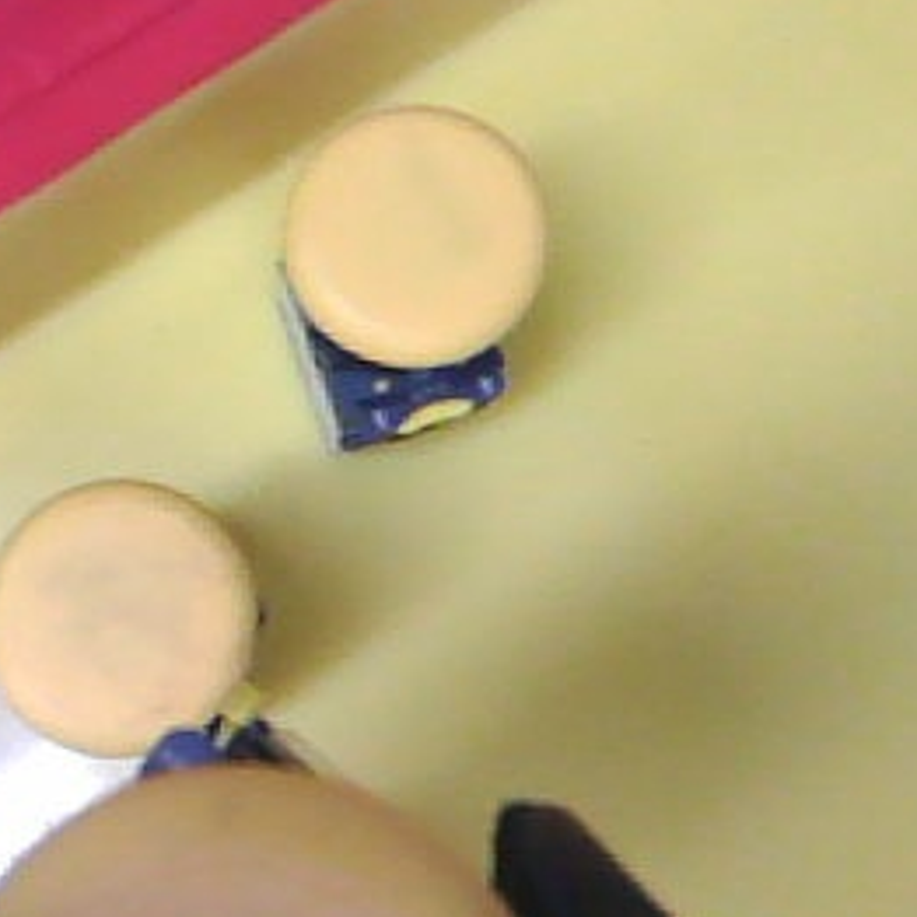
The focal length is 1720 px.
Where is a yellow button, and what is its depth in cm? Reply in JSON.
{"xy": [414, 218], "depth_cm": 24.3}
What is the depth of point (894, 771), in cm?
30.0
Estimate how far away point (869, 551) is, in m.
0.31
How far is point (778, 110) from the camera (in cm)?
32.2
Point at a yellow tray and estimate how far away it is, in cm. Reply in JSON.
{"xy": [887, 551], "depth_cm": 30.6}
